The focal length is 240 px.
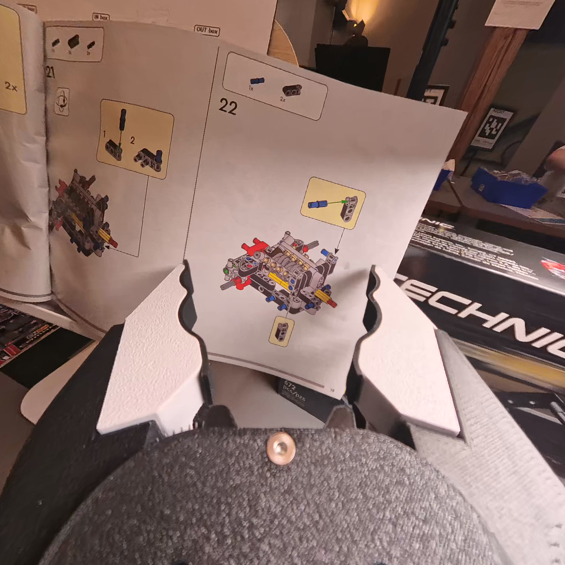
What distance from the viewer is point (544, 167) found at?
5.018 feet

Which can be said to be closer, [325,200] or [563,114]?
[325,200]

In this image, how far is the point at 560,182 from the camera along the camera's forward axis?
4.541 ft

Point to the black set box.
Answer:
[489,290]

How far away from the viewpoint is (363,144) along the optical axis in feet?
0.441

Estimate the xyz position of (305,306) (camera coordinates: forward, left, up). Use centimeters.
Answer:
(16.6, -1.6, -1.7)

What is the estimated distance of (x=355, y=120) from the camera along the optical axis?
0.429 ft

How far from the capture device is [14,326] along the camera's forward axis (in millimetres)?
363

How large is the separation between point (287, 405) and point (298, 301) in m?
0.217

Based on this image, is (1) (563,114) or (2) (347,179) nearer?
(2) (347,179)

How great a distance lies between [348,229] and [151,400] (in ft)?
0.432

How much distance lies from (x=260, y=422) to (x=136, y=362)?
27.3cm

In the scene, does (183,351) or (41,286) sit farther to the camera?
(41,286)

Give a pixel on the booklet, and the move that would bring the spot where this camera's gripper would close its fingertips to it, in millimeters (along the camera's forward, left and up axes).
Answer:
(305, 183), offset (-11, -14, 45)

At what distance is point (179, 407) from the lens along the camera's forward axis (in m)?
0.064

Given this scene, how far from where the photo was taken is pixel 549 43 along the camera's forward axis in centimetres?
267.0

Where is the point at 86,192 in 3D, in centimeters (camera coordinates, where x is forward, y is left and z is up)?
(15.4, 12.7, 5.8)

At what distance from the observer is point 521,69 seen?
2.808m

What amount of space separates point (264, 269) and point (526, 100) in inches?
182.34
